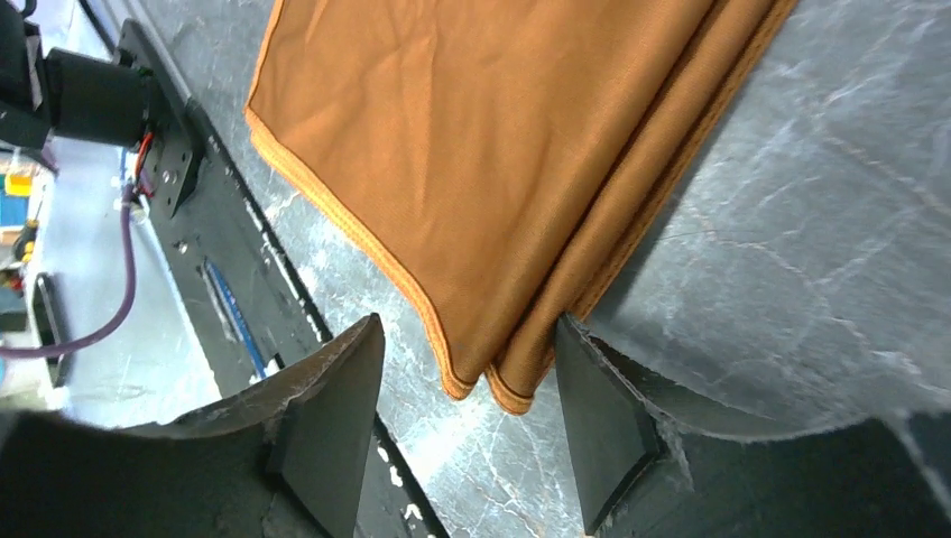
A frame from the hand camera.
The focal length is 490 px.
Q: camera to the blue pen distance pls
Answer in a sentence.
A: The camera sees the blue pen at a depth of 31.6 cm.
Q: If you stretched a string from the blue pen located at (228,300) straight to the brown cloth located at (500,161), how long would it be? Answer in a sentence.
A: The 3D distance between the blue pen located at (228,300) and the brown cloth located at (500,161) comes to 22.8 cm.
